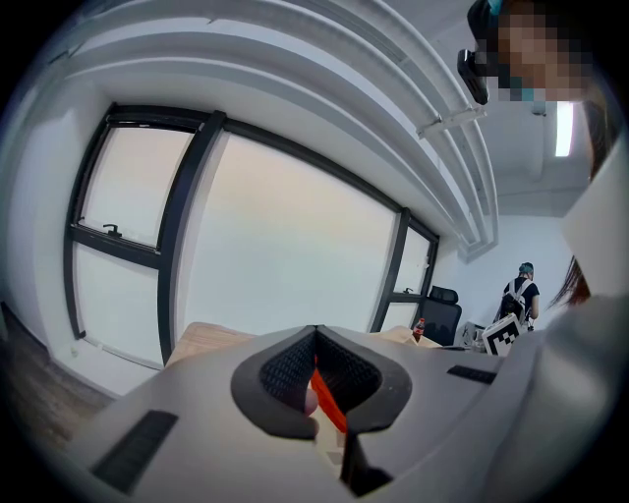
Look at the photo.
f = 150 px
> depth from camera for point (234,326)
Measure in mm. Reply in plain English.
From the lens, point (234,326) is about 837 mm away.
> Figure out whether point (346,249) or point (216,143) is nearer the camera. Reply in plain English.
Of point (216,143) and point (346,249), the one in front from the camera's view is point (216,143).
> Say the depth of point (415,242). Measure in mm. Reply in plain English.
Point (415,242) sits 1493 mm from the camera.
> distance from camera to point (341,150) (mm)? Reply in plain English.
The distance between the lens and point (341,150) is 797 mm.
> What is the depth value of point (253,313) (mm)? Reply in plain English.
From the look of it, point (253,313) is 879 mm from the camera.
> How far does point (399,299) lie from the point of view of this shot (mm)? Reply in plain English.
Looking through the camera, point (399,299) is about 1427 mm away.
